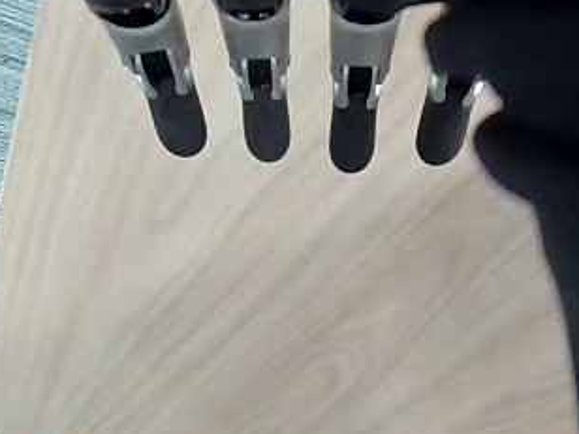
Could you check which is nearer to the camera, the spot at (574, 194) or the spot at (83, 164)? -> The spot at (574, 194)
Which lies at a shorter distance from the camera: the spot at (119, 70) or the spot at (46, 305)? -> The spot at (119, 70)
What is the distance between the camera and the spot at (91, 121)? -> About 10.0 inches
Verify: the spot at (207, 414) has smaller depth from the camera than the spot at (209, 57). (Y/N) -> N
Quick check: how far is the spot at (119, 70) from the spot at (574, 194)? -> About 8.4 inches
